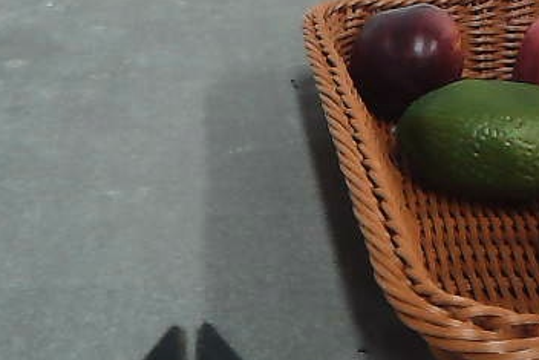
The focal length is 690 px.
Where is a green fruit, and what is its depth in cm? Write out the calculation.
Position in the image: (503, 140)
Edge pixels: (497, 80), (497, 198)
Apparent size = 198 - 80 = 118 px
Physical size ≈ 5.4 cm
Depth = focal length * physical size / apparent size = 690 * 5.4 / 118 = 31.6 cm
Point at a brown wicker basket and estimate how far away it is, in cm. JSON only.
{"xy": [461, 265], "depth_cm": 29.4}
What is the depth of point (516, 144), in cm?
29.7
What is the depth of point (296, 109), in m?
0.441
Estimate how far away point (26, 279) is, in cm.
31.9
